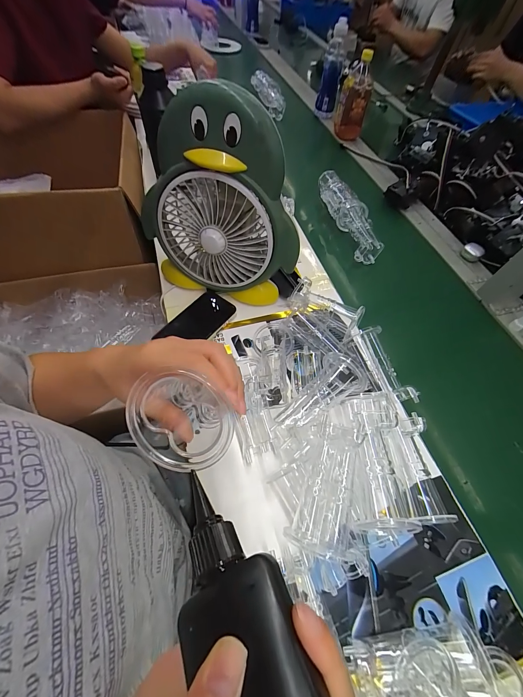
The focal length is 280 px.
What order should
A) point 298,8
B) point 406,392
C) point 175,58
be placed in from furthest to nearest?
point 298,8 → point 175,58 → point 406,392

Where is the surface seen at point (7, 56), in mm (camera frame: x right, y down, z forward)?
(-655, -754, 712)

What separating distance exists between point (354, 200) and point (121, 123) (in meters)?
0.732

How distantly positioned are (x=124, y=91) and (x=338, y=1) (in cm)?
168.2

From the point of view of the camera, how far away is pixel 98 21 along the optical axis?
0.951m

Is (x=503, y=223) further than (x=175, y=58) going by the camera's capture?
No

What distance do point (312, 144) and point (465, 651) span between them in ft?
4.504

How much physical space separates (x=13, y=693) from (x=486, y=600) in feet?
1.490

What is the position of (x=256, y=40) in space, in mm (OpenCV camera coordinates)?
(-28, -1691, 1514)

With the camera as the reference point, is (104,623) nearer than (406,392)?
Yes

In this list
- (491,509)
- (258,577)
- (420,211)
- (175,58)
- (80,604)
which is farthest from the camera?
(491,509)

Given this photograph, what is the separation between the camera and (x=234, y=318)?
51.1cm

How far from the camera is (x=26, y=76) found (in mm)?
732

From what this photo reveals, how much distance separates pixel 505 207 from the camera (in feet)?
2.123

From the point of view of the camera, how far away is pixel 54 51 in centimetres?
79.5

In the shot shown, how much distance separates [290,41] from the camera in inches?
56.53

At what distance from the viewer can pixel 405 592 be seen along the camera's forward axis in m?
0.325

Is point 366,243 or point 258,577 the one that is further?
point 366,243

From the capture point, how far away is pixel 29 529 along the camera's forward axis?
7.46 inches

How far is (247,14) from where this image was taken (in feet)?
4.916

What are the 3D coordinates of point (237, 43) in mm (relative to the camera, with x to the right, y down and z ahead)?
(-127, -1607, 1455)

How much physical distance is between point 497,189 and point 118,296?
952 mm

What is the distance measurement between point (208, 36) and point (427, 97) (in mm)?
1158
